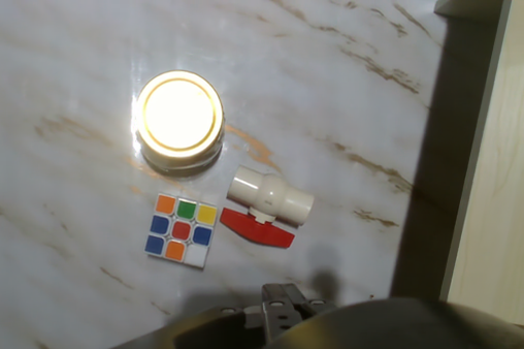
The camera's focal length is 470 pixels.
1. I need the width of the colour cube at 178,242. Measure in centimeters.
5.3 centimeters
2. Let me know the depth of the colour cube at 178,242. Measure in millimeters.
404 millimeters
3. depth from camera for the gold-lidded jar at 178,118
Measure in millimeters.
373 millimeters
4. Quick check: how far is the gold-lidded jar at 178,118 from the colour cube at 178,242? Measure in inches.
4.2 inches
